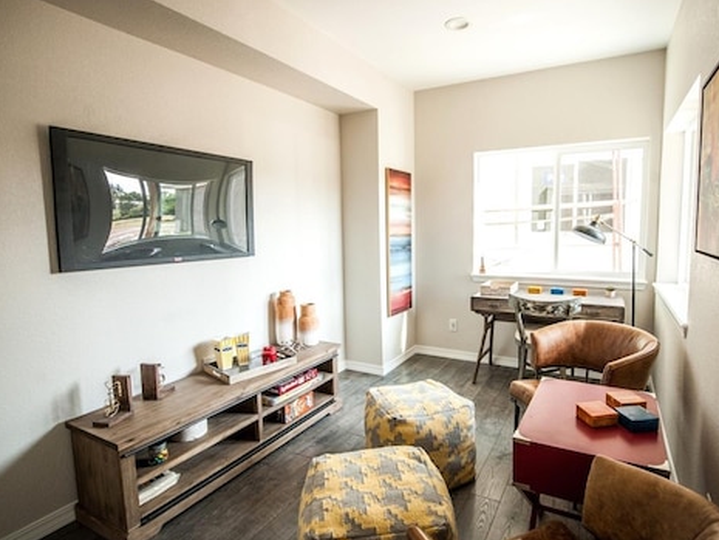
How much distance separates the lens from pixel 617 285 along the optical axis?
326cm

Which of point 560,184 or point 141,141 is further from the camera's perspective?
point 560,184

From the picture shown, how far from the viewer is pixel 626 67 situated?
3.09m

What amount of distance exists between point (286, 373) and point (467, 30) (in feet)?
8.75

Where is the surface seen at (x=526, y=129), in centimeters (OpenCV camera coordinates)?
(156, -131, 358)

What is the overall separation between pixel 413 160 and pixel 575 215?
67.2 inches

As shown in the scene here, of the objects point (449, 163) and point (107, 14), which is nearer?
point (107, 14)

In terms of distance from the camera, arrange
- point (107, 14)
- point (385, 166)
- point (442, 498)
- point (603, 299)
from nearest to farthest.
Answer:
point (442, 498)
point (107, 14)
point (603, 299)
point (385, 166)

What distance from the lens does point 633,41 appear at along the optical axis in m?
2.83

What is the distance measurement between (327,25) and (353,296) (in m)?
2.24

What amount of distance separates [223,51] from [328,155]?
1352 mm

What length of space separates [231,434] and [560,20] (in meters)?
3.37

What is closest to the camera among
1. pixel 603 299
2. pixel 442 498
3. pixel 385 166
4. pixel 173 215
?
pixel 442 498

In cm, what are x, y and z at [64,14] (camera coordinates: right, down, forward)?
(-135, -119, 203)

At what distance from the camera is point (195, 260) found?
103 inches

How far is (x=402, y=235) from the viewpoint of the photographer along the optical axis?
4.01m

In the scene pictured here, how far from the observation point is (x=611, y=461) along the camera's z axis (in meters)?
1.11

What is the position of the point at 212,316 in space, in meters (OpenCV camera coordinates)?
(-0.94, 0.30, 2.78)

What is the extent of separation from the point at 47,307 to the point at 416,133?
11.0 ft

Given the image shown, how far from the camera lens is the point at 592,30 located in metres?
2.69

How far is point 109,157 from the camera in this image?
2.15 meters

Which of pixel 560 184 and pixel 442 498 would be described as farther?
pixel 560 184

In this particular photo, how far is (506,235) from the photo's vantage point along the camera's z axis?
3.96 m
